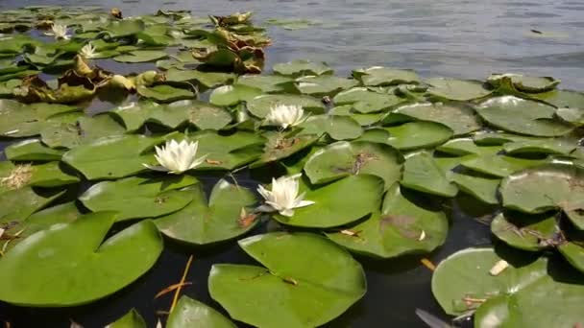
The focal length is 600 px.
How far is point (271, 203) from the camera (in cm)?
103.7
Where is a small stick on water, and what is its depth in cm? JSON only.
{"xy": [181, 283], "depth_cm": 95.3}
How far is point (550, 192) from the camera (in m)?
1.054
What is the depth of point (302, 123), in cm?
140.6
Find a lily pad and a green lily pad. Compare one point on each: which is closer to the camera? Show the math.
Lily pad: at (139, 197), depth ≈ 113.1 cm
Green lily pad: at (396, 229), depth ≈ 101.7 cm
Comparison: 101.7 < 113.1
Closer: green lily pad
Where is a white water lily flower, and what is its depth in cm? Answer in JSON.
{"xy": [177, 157], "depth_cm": 116.5}
